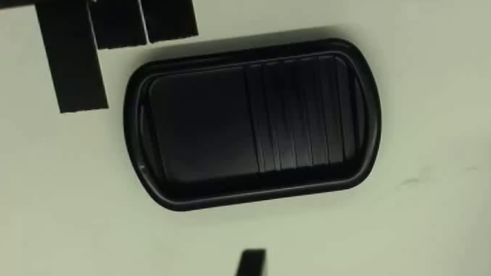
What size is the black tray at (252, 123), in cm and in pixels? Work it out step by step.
Actual size ~ 25.6 cm
Opposite edges: (126, 141), (379, 109)
Size in pixels = sqrt((379 - 126)**2 + (141 - 109)**2) = 255 px
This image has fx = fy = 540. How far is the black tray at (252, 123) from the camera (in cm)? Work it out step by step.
Distance = focal length * actual size / size in pixels = 540 * 25.6 / 255 = 54.2 cm
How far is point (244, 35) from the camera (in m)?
0.534
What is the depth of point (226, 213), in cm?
59.3
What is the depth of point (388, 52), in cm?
54.7
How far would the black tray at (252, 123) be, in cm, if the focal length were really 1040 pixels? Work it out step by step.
Distance = focal length * actual size / size in pixels = 1040 * 25.6 / 255 = 104.4 cm
